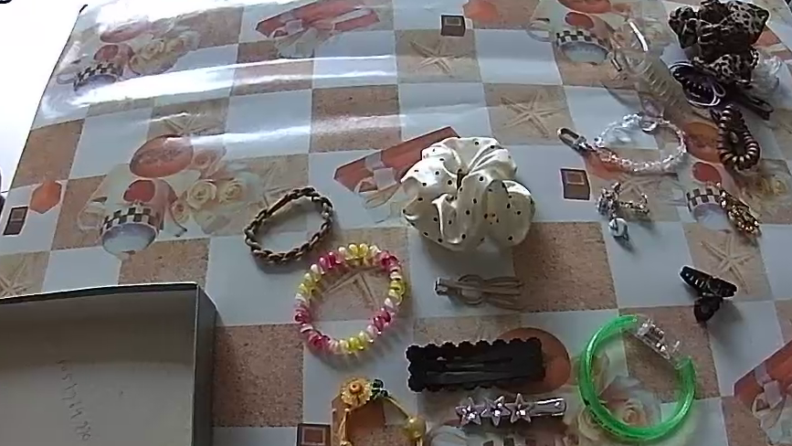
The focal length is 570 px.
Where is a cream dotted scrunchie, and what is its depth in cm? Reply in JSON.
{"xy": [466, 200], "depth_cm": 32.5}
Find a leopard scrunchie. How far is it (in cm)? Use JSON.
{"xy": [715, 34], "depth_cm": 38.5}
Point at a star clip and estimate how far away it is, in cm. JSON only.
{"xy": [511, 408], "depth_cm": 31.6}
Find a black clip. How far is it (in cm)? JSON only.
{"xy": [473, 364], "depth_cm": 33.0}
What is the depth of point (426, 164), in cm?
34.7
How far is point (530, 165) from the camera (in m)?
0.39
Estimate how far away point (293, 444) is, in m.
0.32
